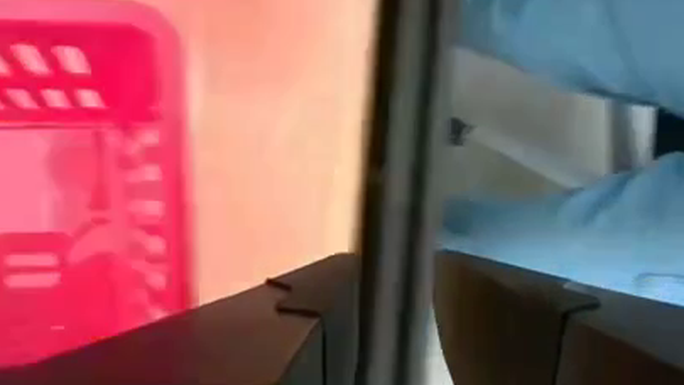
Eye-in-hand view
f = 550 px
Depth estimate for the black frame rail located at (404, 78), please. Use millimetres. Approximately 183 millimetres.
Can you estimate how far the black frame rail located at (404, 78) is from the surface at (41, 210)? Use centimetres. Around 11.7 centimetres, point to point.
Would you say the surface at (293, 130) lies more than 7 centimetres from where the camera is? Yes.
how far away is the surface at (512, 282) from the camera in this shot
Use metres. Somewhere near 0.077 metres.
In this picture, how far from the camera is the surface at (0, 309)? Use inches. Looks like 5.6 inches.
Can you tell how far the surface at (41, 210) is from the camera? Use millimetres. Close to 146 millimetres.
